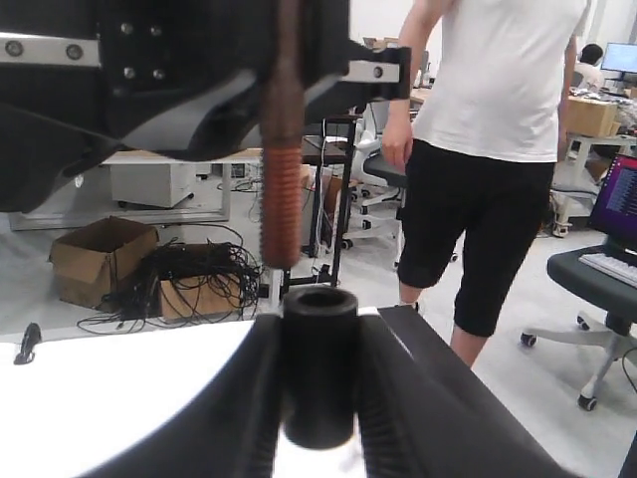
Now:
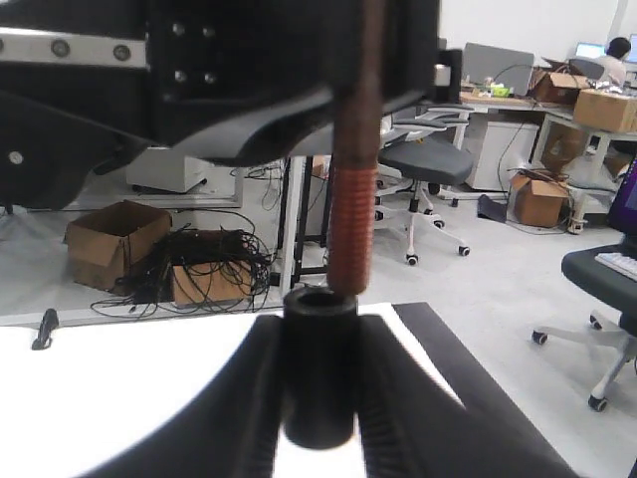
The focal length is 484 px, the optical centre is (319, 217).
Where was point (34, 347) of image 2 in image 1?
[16, 361]
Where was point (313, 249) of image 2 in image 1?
[301, 260]
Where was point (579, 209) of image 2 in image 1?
[563, 213]
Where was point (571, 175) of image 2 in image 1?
[554, 180]
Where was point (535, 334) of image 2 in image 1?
[524, 336]
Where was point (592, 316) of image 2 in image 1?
[579, 316]
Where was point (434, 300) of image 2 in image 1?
[420, 304]
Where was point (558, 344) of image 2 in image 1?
[547, 345]
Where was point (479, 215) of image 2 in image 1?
hidden
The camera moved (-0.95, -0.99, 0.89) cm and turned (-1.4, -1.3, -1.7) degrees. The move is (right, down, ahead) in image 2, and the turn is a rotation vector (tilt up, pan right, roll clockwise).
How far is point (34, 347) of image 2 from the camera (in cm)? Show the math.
Same point in image 1: (16, 361)
Lens distortion: small
Corrected for the turn = (16, 361) rotated by (1.4, 1.3, 1.7) degrees = (29, 338)
Disparity in y = 338 - 347 = -9 px, too small to triangulate
Depth ≈ 64.8 cm
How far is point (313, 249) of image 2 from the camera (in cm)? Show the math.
Same point in image 1: (301, 260)
Lens distortion: small
Corrected for the turn = (301, 260) rotated by (1.4, 1.3, 1.7) degrees = (311, 248)
Disparity in x = 311 - 313 = -2 px, too small to triangulate
Depth ≈ 260.7 cm
